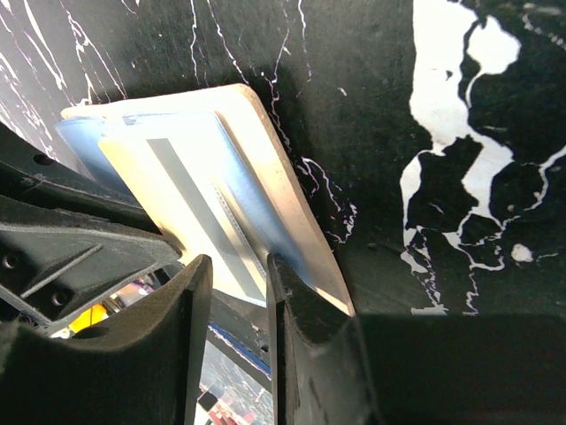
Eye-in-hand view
Prompt: is the surface at x=173, y=135 closer than 20 centimetres to the camera
[A] Yes
[B] No
Response: [A] Yes

Prompt: How far into the scene is the surface at x=107, y=289, counting from the camera?
[A] 17.7 centimetres
[B] 28.9 centimetres
Response: [A] 17.7 centimetres

Prompt: The surface at x=409, y=50 and the surface at x=281, y=291: which of them is farther from the lens?
[A] the surface at x=281, y=291
[B] the surface at x=409, y=50
Response: [A] the surface at x=281, y=291

Prompt: If I'm looking through this camera, how far away is the surface at x=476, y=220?
[A] 8.6 centimetres
[B] 5.4 centimetres
[C] 3.4 centimetres
[D] 13.5 centimetres
Response: [A] 8.6 centimetres

Prompt: which one is more distant the surface at x=225, y=372 or the surface at x=267, y=359
[A] the surface at x=267, y=359
[B] the surface at x=225, y=372
Response: [B] the surface at x=225, y=372

